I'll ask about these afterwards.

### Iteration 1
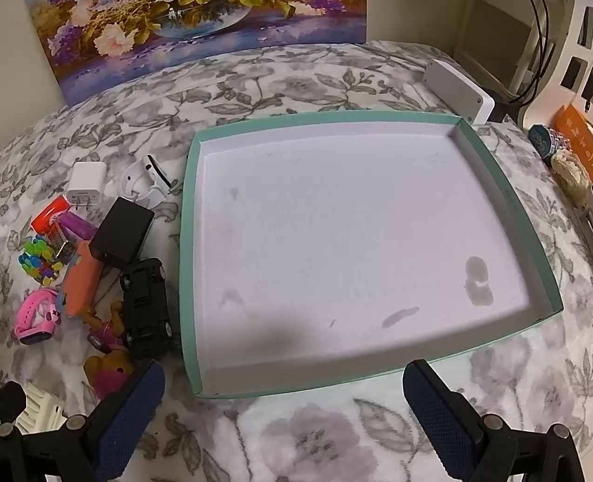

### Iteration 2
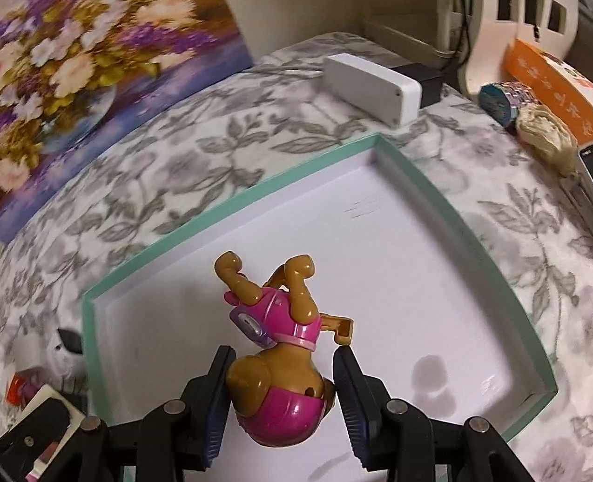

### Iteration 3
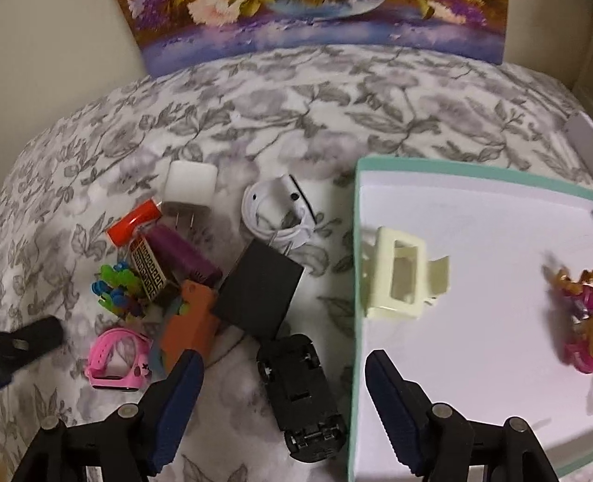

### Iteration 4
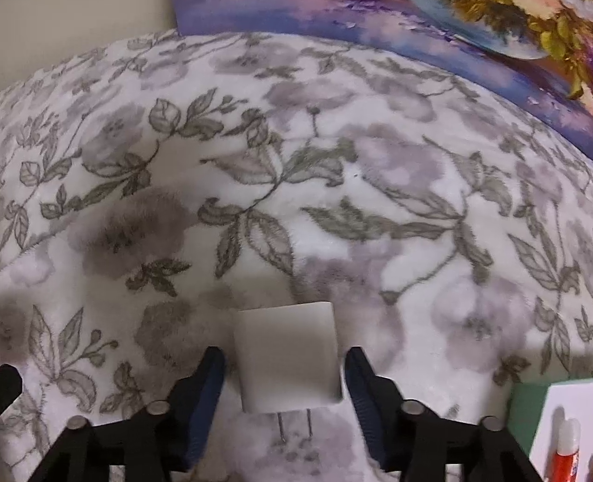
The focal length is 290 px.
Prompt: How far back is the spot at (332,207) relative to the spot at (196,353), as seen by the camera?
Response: 3.0 centimetres.

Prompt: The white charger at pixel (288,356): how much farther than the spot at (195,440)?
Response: 3.7 centimetres.

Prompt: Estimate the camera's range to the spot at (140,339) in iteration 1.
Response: 16.0 centimetres.

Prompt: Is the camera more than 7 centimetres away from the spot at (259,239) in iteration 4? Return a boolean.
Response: True

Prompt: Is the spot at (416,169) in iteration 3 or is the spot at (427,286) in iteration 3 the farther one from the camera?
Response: The spot at (416,169) in iteration 3.

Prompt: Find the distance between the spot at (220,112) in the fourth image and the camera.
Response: 18.5 centimetres.

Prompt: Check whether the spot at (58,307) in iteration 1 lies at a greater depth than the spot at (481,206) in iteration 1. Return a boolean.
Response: False

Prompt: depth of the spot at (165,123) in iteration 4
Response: 18.2 centimetres.

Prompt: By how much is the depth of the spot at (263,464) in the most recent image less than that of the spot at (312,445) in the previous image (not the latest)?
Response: 2.2 centimetres.

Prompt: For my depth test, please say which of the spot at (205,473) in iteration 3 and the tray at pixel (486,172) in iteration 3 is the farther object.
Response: The tray at pixel (486,172) in iteration 3.

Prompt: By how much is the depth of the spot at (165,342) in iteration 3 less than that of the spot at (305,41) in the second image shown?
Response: 23.9 centimetres.

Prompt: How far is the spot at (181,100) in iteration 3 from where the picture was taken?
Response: 33.6 centimetres.

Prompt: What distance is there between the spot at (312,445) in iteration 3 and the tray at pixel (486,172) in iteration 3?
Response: 22.6 centimetres.

